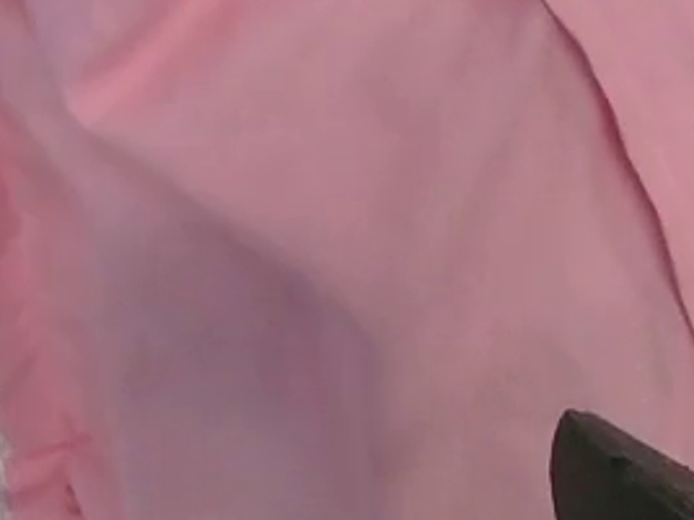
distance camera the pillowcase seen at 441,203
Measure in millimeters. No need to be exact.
approx. 220 millimetres
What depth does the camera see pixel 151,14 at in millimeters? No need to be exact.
approx. 215 millimetres
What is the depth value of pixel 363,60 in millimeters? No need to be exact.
approx. 218 millimetres
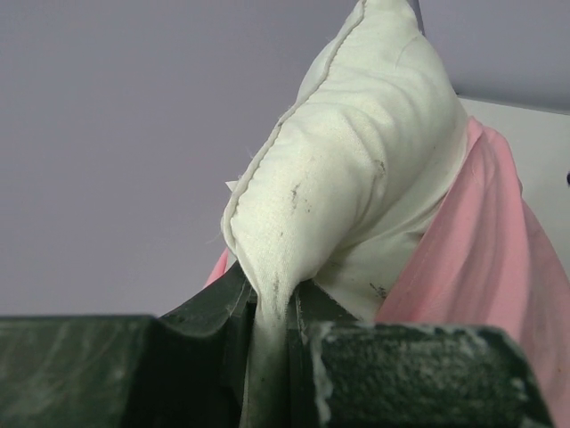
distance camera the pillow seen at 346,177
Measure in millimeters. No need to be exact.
approx. 134 millimetres
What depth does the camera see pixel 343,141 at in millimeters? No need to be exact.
approx. 141 millimetres
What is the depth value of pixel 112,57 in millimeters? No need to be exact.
approx. 483 millimetres
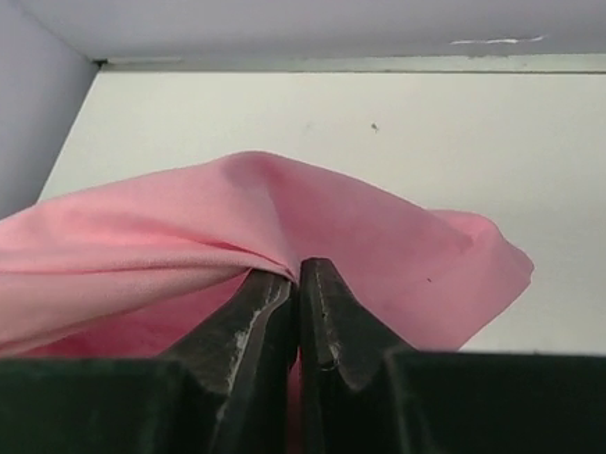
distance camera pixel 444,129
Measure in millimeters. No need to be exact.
approx. 553 millimetres
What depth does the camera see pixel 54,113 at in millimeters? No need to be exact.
approx. 887 millimetres
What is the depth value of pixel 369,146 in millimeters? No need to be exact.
approx. 589 millimetres
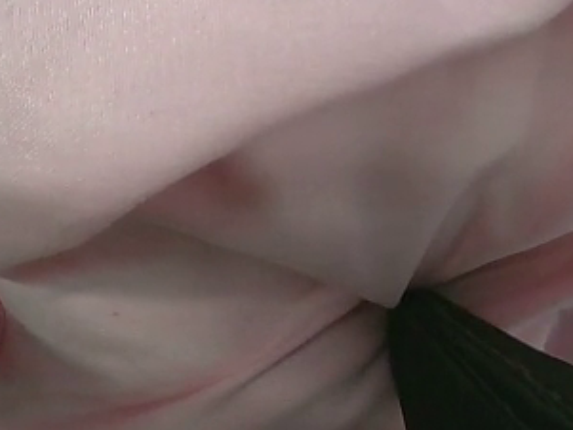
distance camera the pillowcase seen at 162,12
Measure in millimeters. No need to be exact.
approx. 106 millimetres
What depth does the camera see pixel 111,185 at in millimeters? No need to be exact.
approx. 112 millimetres
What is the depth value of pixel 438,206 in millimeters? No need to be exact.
approx. 124 millimetres
